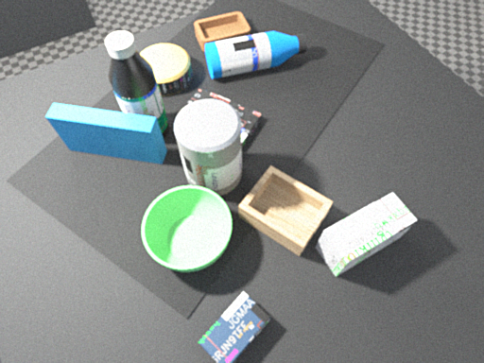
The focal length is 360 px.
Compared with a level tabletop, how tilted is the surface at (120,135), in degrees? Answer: About 90 deg.
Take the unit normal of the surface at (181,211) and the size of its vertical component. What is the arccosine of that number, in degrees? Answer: About 44 deg.
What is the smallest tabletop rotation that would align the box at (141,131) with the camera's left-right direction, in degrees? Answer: About 10 deg.
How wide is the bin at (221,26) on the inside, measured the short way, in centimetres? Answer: About 4.3 centimetres.
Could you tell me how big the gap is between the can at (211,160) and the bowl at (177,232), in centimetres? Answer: About 0.9 centimetres.
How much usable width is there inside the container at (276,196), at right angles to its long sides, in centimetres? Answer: About 5.6 centimetres.
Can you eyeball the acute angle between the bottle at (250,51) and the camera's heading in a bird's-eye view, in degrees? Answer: About 75 deg.
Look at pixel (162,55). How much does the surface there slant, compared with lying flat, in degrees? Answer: About 0 deg.
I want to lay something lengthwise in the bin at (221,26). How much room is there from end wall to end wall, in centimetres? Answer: About 7.3 centimetres.
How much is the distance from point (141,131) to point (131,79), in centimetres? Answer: About 6.1 centimetres.
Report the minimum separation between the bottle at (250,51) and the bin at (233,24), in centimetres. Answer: About 2.6 centimetres.
